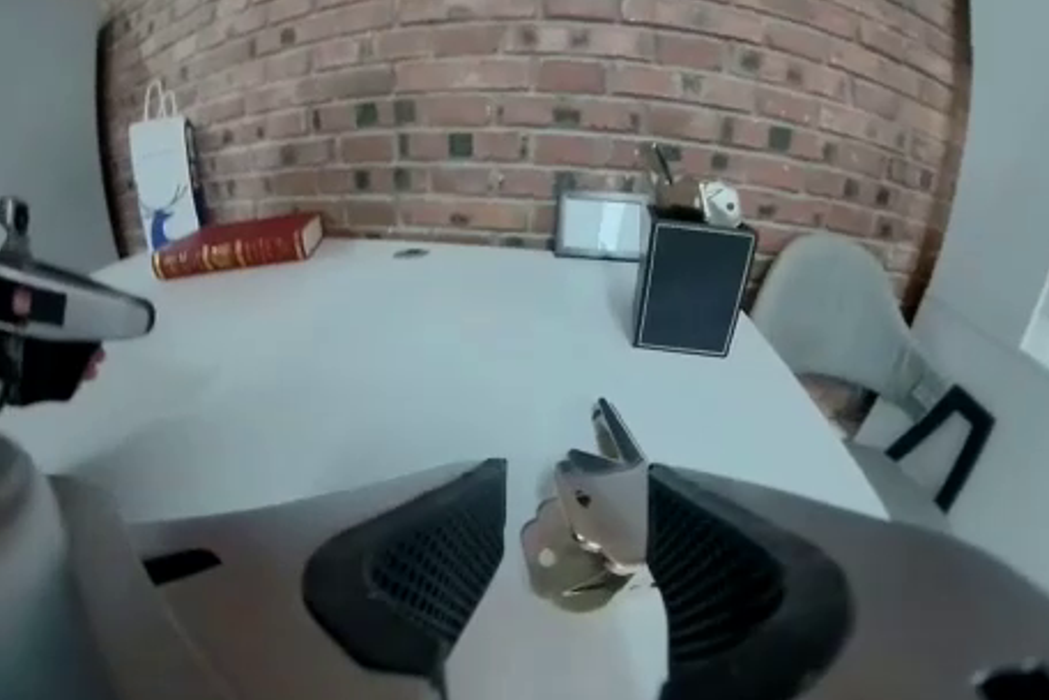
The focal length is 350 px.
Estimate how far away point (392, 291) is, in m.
0.388
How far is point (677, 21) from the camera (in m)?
0.442
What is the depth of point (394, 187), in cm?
56.2
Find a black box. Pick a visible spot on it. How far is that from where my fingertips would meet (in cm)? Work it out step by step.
Where the fingertips would meet: pixel (550, 465), depth ≈ 10.7 cm
Black box: pixel (695, 268), depth ≈ 26.9 cm
Ahead = object depth − fingertip depth = 26.9 − 10.7 = 16.2 cm
Right of the fingertips ≈ 10.6 cm
Down from the fingertips ≈ -8.0 cm
Straight-line distance = √(ahead² + right² + down²) = √(16.2² + 10.6² + (-8.0)²) = 20.9 cm
